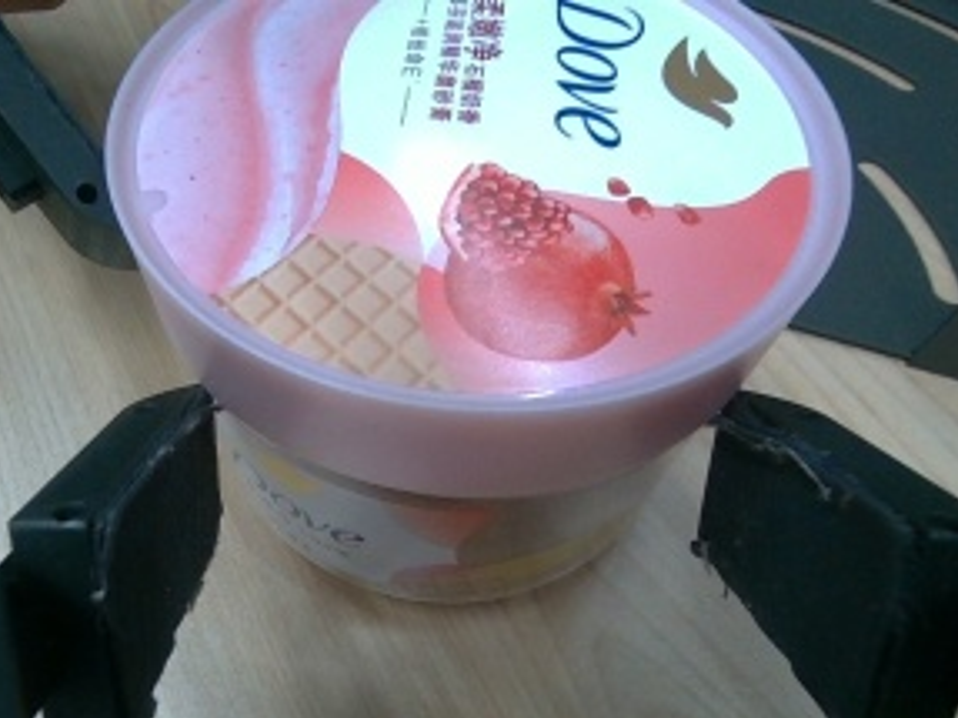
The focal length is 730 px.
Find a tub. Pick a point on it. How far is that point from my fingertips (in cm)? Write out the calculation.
Where the fingertips would meet: at (446, 442), depth ≈ 11.2 cm
Tub: at (468, 252), depth ≈ 7.6 cm
Forward = object depth - fingertip depth = 7.6 - 11.2 = -3.6 cm
Right of the fingertips ≈ -0.1 cm
Down from the fingertips ≈ -2.2 cm
Total distance = √(forward² + right² + down²) = √((-3.6)² + (-0.1)² + (-2.2)²) = 4.2 cm
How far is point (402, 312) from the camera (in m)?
0.073
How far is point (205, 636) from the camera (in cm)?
13.8
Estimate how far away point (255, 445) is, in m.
0.090
